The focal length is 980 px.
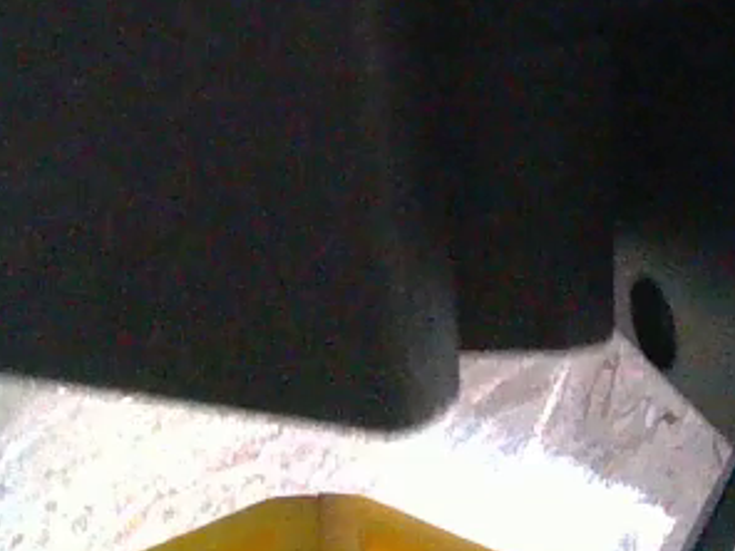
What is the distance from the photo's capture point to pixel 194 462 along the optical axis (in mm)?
128

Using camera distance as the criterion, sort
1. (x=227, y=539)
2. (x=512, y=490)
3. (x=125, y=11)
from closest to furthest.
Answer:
(x=125, y=11) < (x=227, y=539) < (x=512, y=490)

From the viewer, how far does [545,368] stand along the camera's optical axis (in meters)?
0.199

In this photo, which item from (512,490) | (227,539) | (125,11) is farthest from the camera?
(512,490)

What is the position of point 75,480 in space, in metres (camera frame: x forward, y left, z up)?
(0.114, 0.034, -0.024)

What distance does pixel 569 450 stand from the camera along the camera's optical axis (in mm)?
214

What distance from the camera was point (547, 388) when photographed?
0.201 metres

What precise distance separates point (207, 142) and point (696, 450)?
0.841 feet

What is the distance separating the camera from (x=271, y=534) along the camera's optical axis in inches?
3.28

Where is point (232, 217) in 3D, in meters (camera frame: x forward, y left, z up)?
(0.046, 0.007, 0.003)

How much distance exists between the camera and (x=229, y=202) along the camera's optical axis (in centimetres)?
4.6

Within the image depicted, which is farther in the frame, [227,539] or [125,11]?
[227,539]

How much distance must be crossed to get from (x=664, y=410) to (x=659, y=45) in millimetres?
213

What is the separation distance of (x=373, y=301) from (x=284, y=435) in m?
0.095

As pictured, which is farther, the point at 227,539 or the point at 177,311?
the point at 227,539

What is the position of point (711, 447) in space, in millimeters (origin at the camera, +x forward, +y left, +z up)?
(285, -96, -48)

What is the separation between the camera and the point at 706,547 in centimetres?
29.0

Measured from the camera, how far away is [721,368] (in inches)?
2.20

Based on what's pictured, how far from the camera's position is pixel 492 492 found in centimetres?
19.2

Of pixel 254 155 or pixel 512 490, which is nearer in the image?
pixel 254 155

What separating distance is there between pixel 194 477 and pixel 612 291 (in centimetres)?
8.2

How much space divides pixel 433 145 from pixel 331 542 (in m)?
0.042
